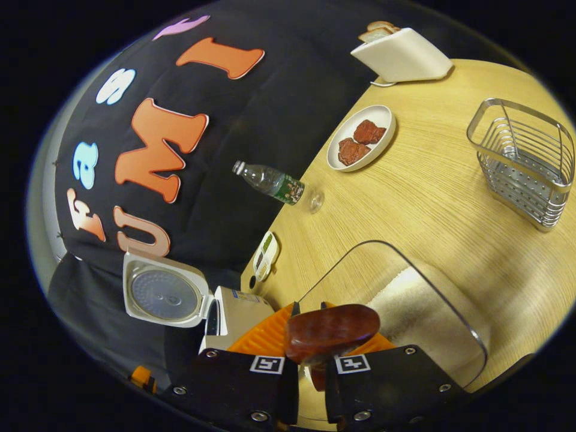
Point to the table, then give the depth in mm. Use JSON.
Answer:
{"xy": [432, 198], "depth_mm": 203}

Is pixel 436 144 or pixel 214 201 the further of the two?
pixel 214 201

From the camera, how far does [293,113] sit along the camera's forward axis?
0.543 metres

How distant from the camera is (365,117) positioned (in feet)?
1.295

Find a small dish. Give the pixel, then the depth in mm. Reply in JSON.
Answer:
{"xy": [266, 255], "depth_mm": 632}

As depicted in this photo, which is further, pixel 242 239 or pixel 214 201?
pixel 242 239

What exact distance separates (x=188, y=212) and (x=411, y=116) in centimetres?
78.2

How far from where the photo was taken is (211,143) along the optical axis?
1.830ft

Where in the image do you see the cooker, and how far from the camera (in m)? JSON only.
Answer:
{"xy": [165, 294], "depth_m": 0.378}

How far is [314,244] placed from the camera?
1.406 feet

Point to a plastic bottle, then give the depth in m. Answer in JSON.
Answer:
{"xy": [270, 180], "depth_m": 0.403}

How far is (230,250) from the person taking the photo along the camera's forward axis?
847 mm

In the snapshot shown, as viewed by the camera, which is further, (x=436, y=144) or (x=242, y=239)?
(x=242, y=239)

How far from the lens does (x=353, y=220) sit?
0.341m

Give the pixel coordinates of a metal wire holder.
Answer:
(522, 161)

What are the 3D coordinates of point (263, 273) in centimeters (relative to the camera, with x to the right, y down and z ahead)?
(-8.2, 21.0, 59.9)

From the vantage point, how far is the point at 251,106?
51.0 centimetres

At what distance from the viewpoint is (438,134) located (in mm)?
212

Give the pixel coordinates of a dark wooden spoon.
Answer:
(333, 329)

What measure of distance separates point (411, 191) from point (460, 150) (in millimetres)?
110

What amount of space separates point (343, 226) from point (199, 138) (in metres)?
0.538

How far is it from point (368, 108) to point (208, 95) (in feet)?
1.562

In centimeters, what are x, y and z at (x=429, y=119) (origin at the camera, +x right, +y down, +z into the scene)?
(24.9, -20.3, 23.4)
